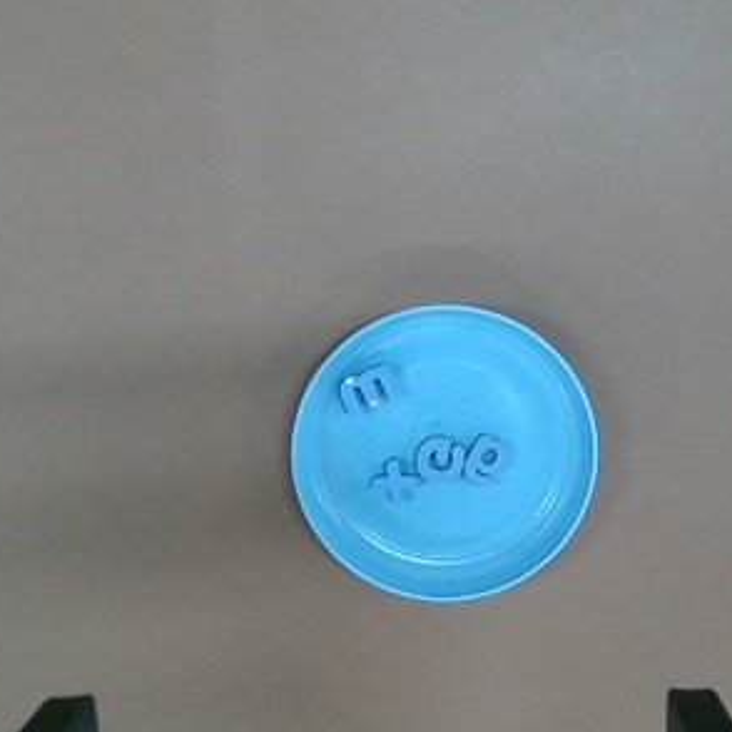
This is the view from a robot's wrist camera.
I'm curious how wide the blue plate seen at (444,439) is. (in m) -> My estimate is 0.196 m.
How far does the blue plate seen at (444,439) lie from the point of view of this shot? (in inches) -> Depth: 25.2 in.
